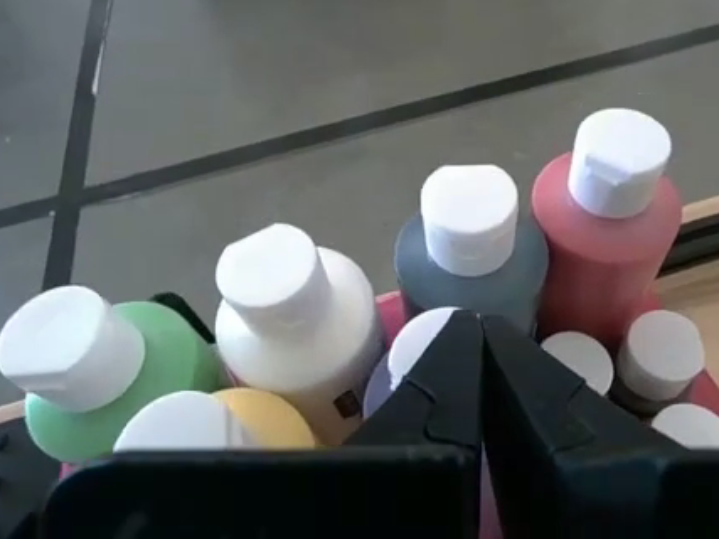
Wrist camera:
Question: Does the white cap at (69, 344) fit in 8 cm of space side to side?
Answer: yep

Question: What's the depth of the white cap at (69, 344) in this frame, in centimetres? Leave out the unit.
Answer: 13.4

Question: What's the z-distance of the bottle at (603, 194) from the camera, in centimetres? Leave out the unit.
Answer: 16.4

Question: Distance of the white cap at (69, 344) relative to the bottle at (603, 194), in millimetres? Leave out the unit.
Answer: 150

